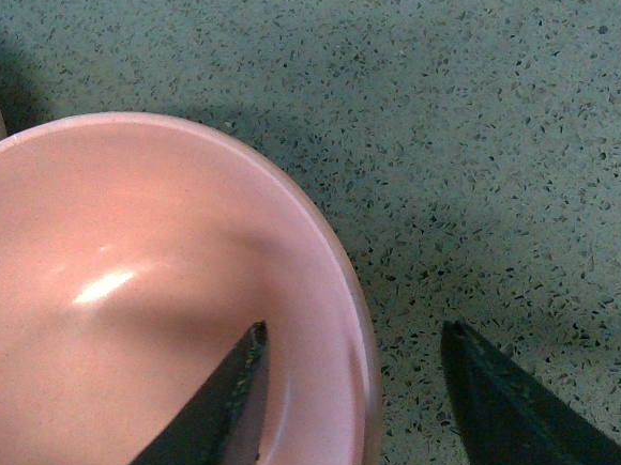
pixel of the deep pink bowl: [123, 296]
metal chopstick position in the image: Not found.
